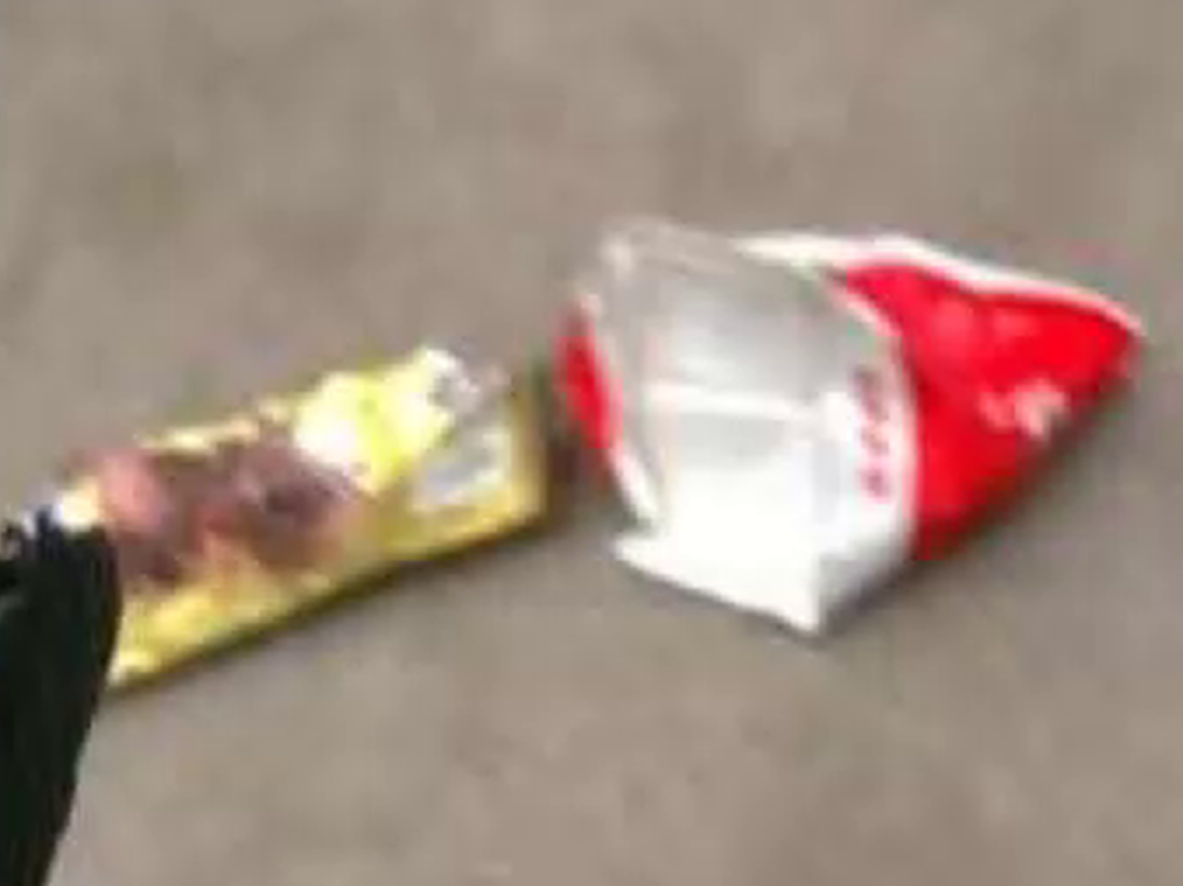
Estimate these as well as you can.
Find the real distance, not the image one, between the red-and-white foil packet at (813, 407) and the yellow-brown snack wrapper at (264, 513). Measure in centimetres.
That's roughly 18.9 cm.
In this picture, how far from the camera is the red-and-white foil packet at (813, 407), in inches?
Its depth is about 18.0 in.
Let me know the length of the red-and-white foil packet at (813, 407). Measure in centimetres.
That's around 13.6 cm.
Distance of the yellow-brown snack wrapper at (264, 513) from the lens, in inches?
Somewhere near 21.4 in.
